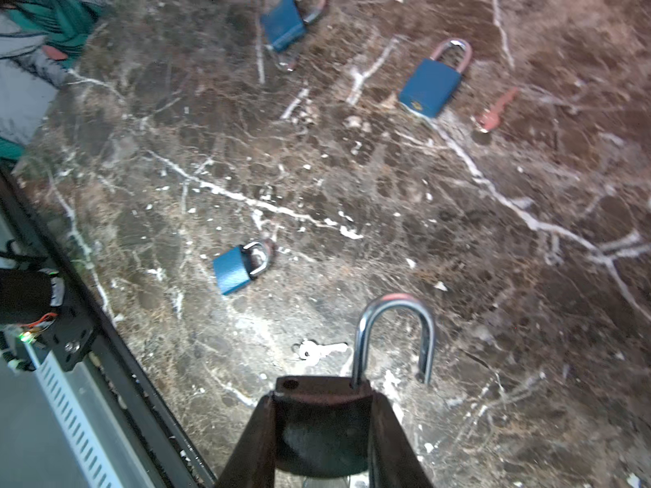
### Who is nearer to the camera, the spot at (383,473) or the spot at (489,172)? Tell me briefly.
Going with the spot at (383,473).

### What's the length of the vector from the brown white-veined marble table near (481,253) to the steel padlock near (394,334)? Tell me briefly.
Around 8.9 cm, point to point.

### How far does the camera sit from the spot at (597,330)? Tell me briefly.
Approximately 18.4 cm.

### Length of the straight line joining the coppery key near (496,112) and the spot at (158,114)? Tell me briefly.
roughly 38.6 cm

